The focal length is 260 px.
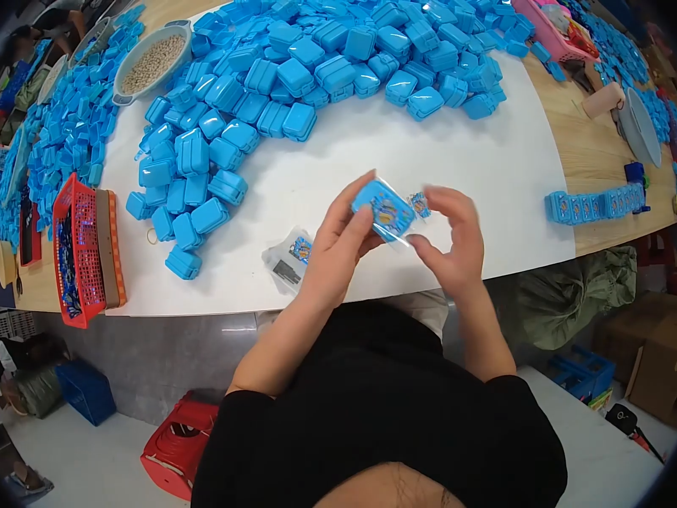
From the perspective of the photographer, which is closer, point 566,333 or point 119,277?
point 119,277

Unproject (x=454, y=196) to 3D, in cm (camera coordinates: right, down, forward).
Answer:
(11.7, -5.8, 23.8)

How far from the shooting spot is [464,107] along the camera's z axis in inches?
15.13

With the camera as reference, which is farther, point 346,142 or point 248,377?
point 346,142

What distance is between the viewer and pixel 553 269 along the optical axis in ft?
2.047

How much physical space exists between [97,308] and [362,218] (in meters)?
0.524

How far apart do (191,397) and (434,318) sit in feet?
4.457

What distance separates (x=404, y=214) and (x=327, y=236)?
0.267 ft

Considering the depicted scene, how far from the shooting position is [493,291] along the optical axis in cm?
79.0

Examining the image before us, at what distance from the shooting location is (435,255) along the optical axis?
263mm

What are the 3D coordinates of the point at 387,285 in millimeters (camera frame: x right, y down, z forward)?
(78, 50, 404)

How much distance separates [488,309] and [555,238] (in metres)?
0.296

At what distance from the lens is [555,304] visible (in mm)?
621

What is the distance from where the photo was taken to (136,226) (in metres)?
0.427

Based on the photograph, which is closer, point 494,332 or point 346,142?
point 494,332

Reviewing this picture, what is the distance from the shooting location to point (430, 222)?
40.3 cm

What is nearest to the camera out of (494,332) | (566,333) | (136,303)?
(494,332)

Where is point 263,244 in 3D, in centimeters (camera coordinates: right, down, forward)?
(-12.4, -1.6, 41.8)

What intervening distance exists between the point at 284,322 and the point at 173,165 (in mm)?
325

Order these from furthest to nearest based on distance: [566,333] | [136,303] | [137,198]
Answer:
[566,333] > [136,303] > [137,198]

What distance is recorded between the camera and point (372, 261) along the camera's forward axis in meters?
0.401

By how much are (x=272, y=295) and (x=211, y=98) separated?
1.147ft

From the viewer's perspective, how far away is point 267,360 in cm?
29.7
